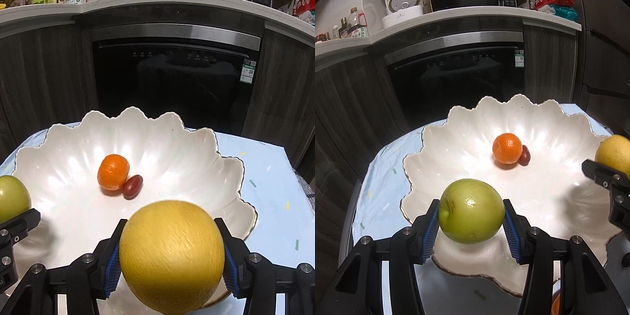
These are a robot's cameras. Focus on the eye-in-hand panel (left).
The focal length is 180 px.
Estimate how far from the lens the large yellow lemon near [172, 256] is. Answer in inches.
About 2.5 inches.
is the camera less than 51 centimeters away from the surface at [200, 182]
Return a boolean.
True
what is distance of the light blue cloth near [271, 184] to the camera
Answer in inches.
About 9.4 inches.
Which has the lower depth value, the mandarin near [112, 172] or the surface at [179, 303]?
The surface at [179, 303].
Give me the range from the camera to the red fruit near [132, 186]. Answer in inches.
About 8.5 inches.
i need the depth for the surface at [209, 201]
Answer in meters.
About 0.192 meters.
